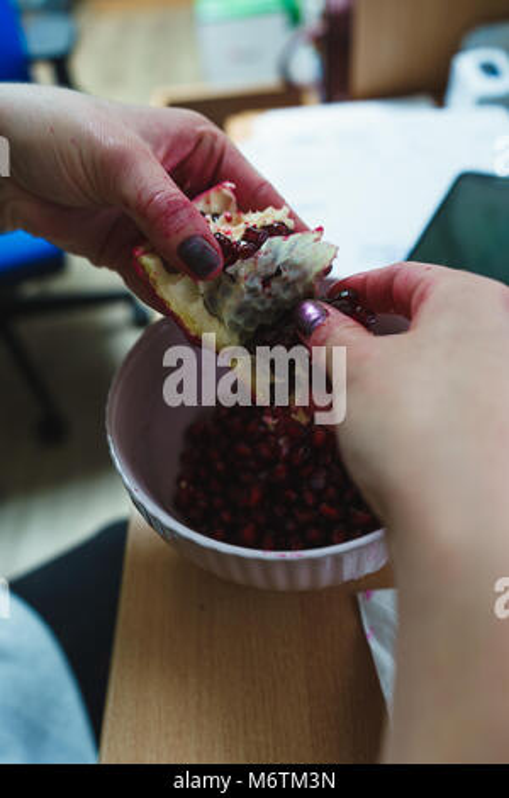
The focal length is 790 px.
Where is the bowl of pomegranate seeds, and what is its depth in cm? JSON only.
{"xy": [236, 479], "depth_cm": 39.6}
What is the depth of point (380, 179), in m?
0.570
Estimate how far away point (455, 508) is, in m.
0.271
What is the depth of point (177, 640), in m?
0.380
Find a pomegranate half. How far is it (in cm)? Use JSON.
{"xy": [245, 272], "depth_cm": 35.8}
